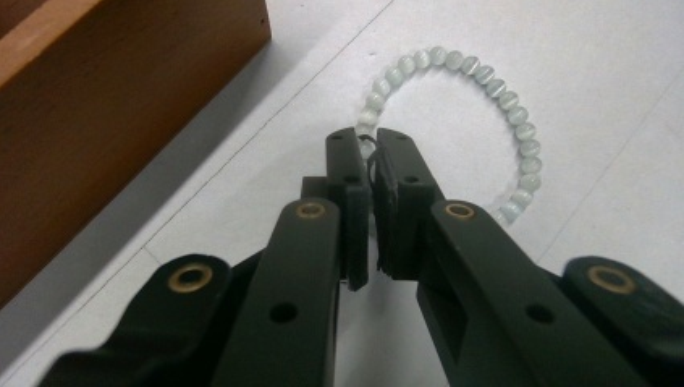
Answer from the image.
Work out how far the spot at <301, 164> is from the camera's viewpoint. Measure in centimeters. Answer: Approximately 10.9 centimeters.
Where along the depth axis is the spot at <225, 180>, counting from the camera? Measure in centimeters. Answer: Approximately 10.6 centimeters.
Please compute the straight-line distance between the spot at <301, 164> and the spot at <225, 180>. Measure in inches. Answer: Approximately 0.9 inches.
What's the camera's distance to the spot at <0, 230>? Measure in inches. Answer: Approximately 2.9 inches.
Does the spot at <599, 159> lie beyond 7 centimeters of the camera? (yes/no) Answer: Yes.
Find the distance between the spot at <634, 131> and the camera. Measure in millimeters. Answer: Approximately 117 millimeters.
